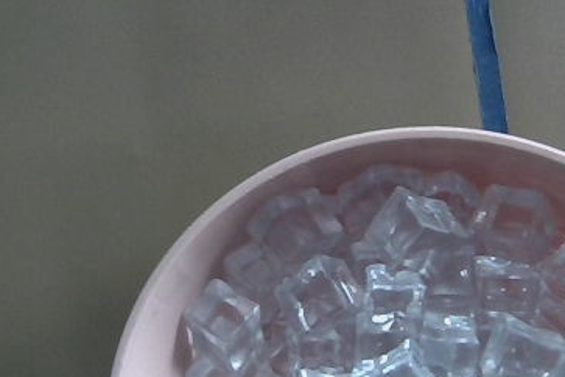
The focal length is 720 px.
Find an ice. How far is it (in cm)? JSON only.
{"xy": [515, 220], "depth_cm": 25.4}
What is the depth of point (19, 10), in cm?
32.1
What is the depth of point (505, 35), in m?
0.299
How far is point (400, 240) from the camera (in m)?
0.250
